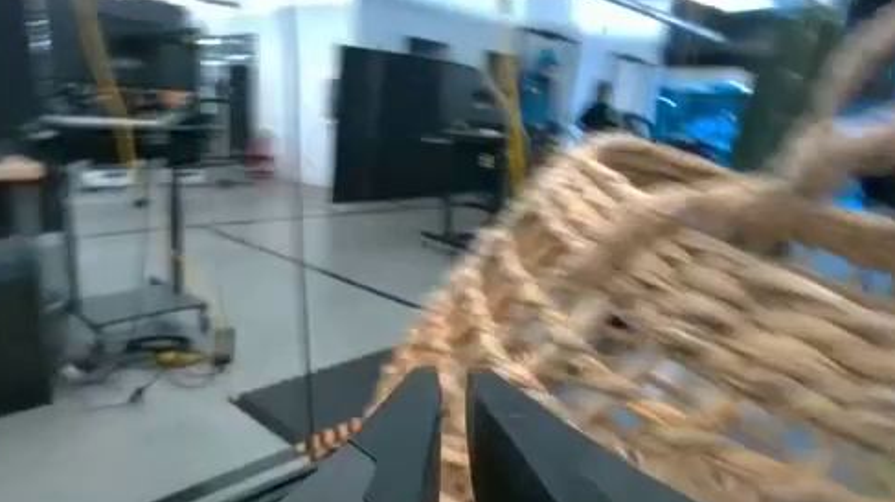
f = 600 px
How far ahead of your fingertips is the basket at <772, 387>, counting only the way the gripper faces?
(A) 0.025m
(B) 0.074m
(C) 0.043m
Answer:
(A) 0.025m
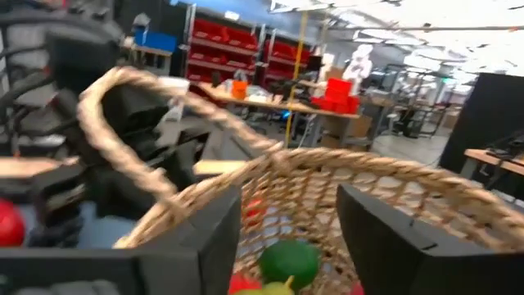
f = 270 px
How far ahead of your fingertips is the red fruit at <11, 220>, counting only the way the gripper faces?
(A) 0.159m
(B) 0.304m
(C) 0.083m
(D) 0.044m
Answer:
(A) 0.159m
